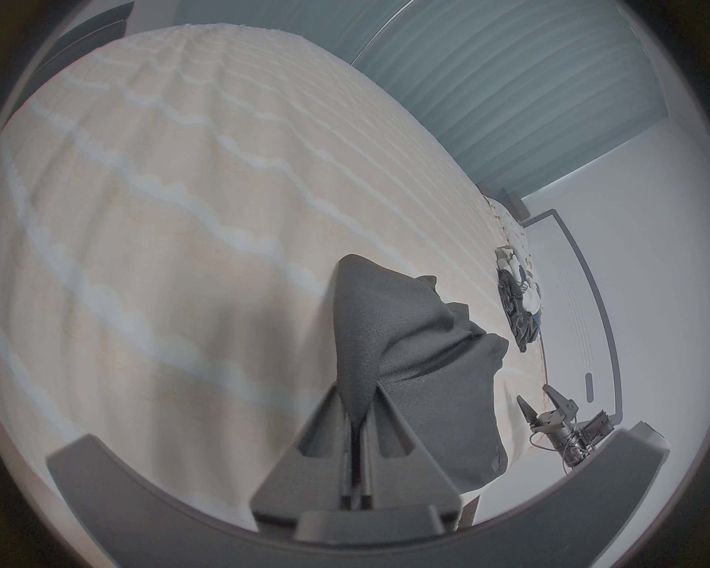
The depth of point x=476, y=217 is 612 millimetres.
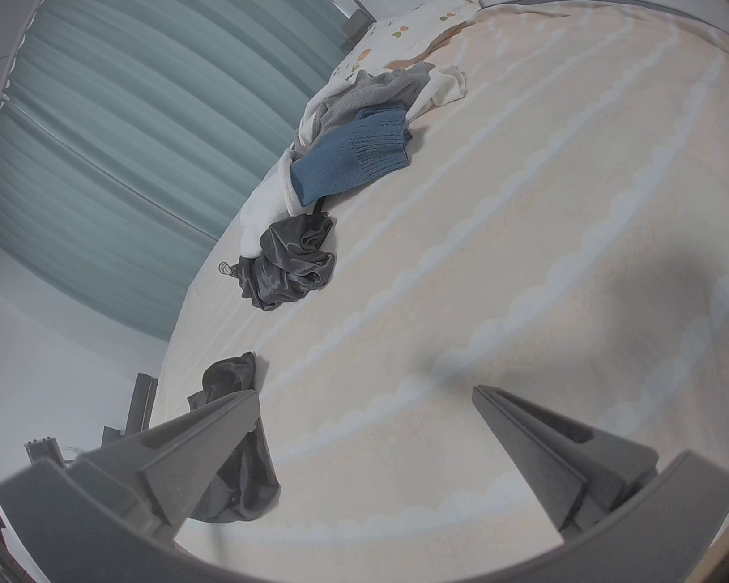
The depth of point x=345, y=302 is 223 millimetres.
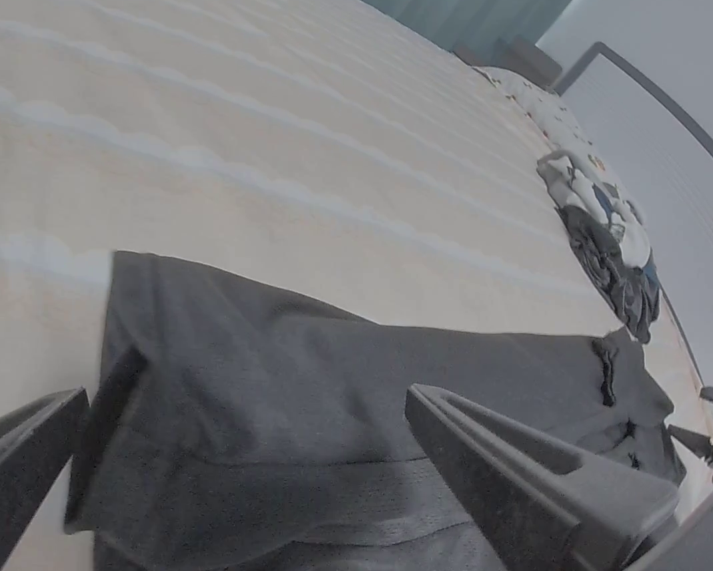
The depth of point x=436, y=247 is 251 millimetres.
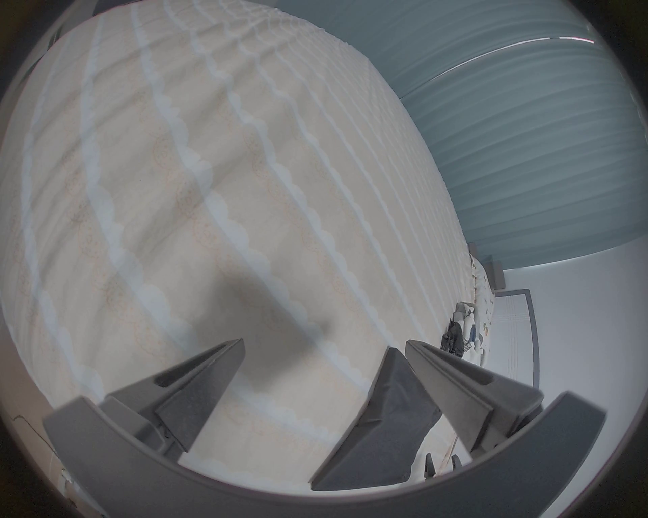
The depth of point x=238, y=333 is 116 millimetres.
